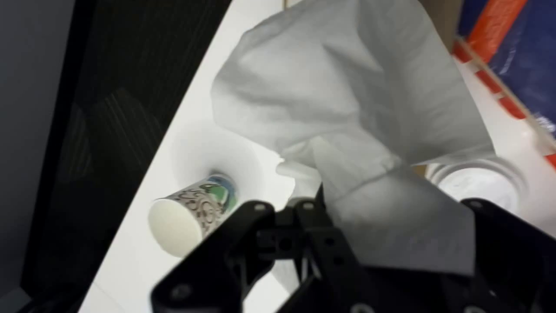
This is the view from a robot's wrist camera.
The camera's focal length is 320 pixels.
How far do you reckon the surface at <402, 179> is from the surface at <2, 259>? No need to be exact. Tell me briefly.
Approximately 283 centimeters.

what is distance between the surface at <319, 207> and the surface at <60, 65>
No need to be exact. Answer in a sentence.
It comes to 184 centimeters.

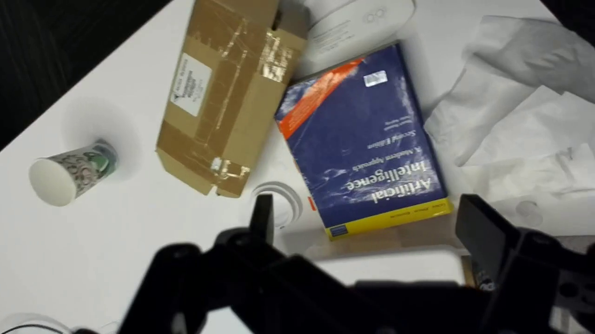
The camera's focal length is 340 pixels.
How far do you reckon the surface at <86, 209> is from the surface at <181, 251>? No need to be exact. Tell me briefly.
Approximately 70 centimeters.

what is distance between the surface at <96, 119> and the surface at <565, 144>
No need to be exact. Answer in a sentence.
It comes to 68 centimeters.

